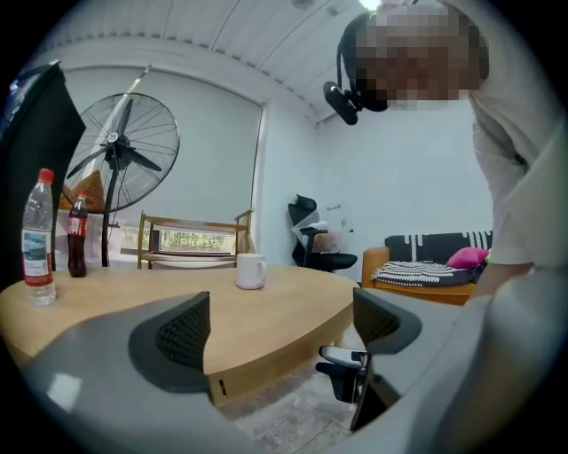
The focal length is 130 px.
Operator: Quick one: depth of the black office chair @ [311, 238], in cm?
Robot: ~111 cm.
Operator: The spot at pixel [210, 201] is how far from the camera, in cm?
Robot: ~117 cm.
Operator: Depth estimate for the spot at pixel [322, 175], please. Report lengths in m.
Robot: ~2.01 m.
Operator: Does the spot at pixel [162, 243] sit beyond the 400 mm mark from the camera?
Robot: Yep.
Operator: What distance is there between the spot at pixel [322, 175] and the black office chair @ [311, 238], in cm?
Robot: ~134 cm.
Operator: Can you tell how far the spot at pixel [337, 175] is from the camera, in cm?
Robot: ~183 cm.
